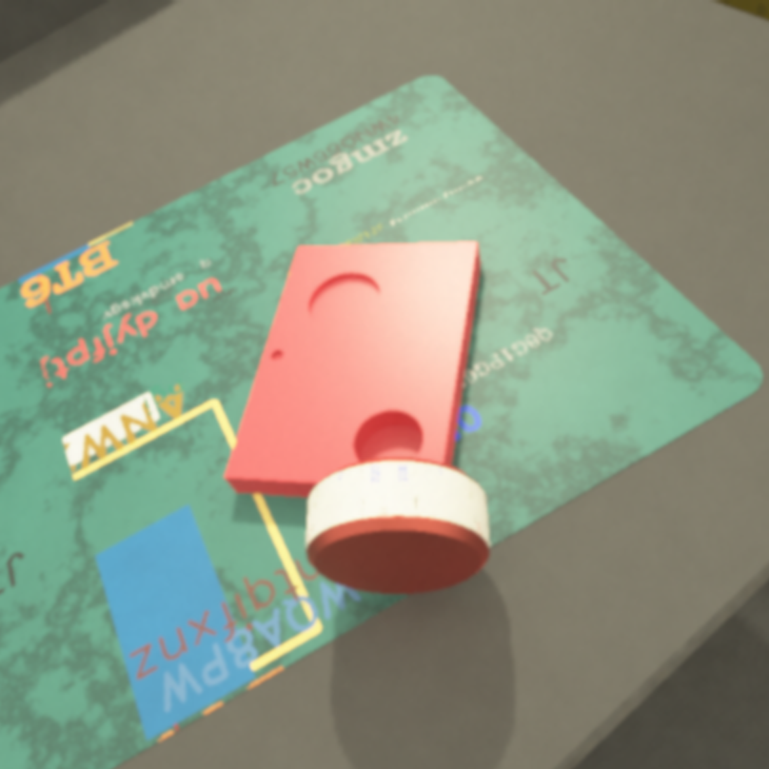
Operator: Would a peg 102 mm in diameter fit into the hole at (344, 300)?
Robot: No
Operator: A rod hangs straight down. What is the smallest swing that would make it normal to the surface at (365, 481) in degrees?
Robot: 8
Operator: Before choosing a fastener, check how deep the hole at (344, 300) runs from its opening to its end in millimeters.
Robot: 5
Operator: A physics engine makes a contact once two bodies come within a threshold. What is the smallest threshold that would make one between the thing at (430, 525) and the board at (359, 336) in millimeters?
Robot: 14
